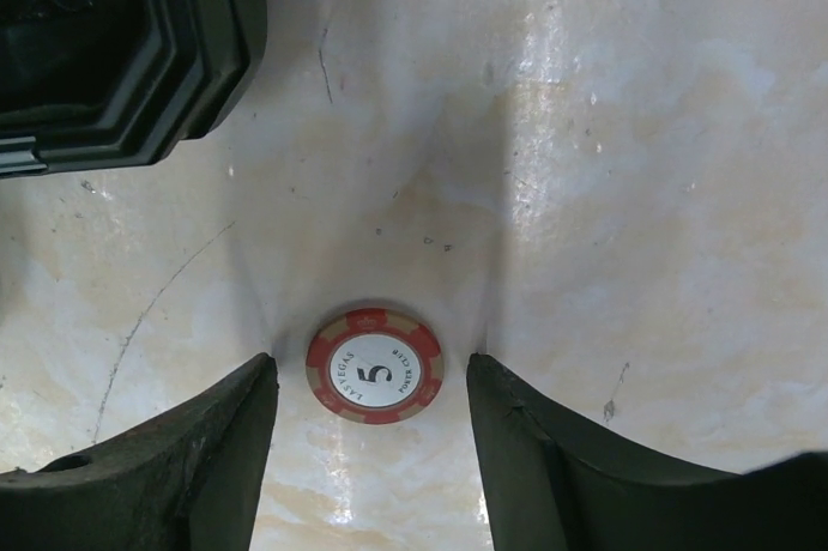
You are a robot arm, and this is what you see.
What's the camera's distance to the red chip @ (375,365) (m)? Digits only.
0.151
